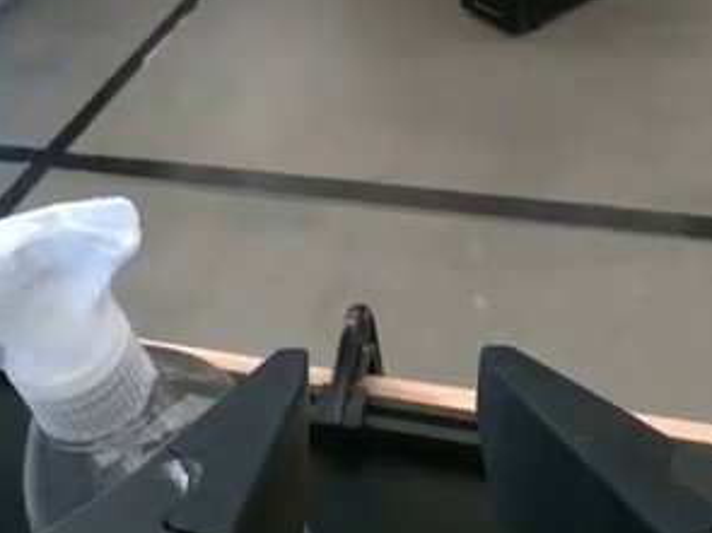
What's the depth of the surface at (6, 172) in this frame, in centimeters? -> 211.2 centimeters
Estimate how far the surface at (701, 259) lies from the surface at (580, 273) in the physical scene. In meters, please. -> 0.236 meters
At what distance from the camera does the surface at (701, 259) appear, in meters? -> 1.573 meters
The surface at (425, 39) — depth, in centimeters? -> 228.8 centimeters
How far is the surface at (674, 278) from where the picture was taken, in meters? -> 1.546 meters
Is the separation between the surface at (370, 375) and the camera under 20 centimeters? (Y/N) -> N
